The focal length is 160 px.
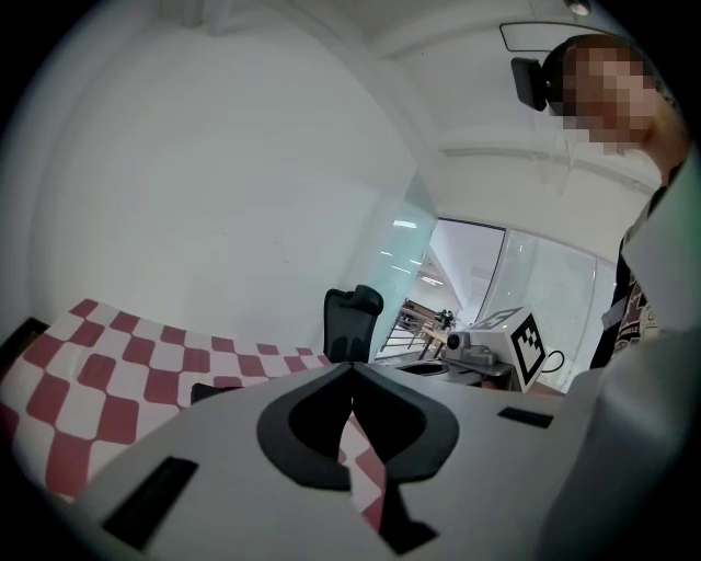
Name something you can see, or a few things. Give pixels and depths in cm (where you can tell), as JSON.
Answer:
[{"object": "phone", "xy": [214, 391]}, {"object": "chair", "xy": [353, 323], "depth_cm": 108.2}]

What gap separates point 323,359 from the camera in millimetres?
586

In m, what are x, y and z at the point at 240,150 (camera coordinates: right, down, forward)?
(-0.590, -0.702, 0.642)

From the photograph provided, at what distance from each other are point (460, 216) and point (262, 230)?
7.377 ft

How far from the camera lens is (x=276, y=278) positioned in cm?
102.4

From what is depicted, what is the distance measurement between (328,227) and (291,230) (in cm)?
26.8

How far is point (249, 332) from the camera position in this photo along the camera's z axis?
0.99m

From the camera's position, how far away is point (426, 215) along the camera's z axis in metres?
1.88

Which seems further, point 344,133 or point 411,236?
point 411,236

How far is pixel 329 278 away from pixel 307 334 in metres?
0.50

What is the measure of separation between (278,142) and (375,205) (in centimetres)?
87.7

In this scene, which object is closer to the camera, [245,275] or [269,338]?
[245,275]

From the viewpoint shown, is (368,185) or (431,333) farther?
(431,333)

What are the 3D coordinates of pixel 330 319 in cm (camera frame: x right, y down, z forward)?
(-12.5, 21.8, 95.2)

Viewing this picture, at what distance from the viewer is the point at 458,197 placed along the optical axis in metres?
1.90

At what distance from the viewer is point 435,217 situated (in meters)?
2.02

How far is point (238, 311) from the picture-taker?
0.91 metres

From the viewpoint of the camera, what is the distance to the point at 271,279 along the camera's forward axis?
1.00 m
